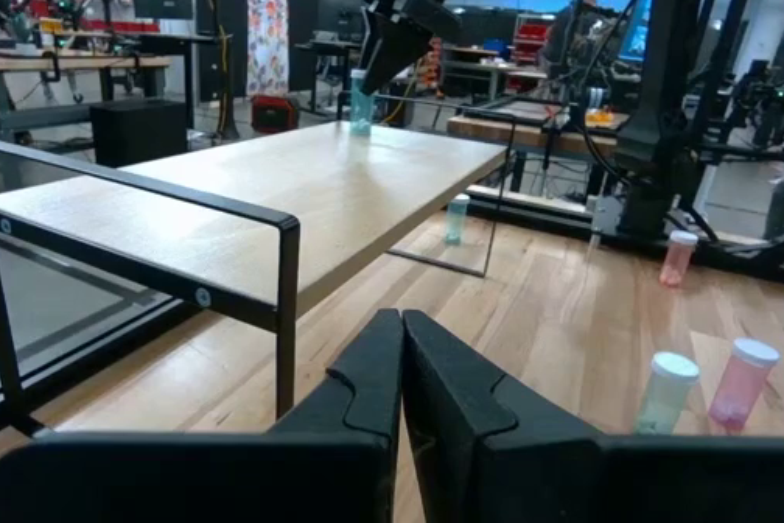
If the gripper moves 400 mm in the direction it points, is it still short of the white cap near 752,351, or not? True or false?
False
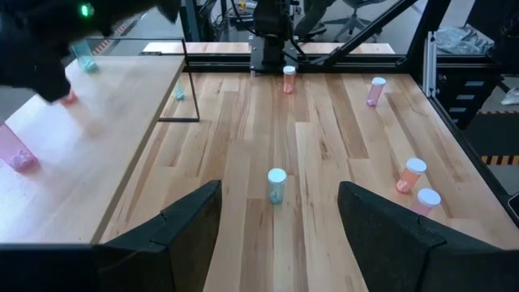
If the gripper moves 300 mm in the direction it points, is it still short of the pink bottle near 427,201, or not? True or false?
False
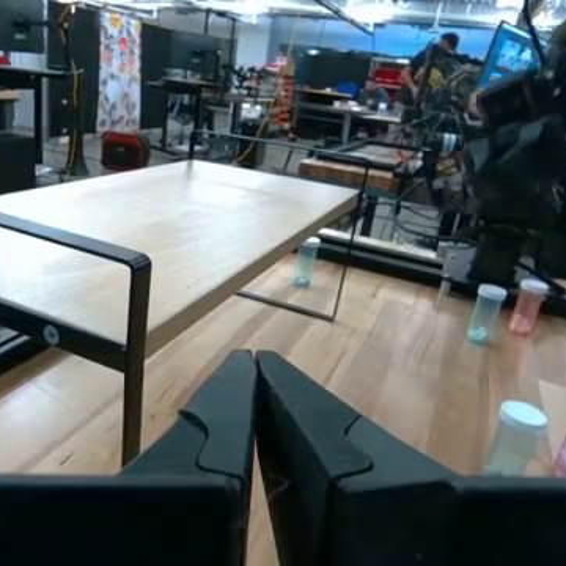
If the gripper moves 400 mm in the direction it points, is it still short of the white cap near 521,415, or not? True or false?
False
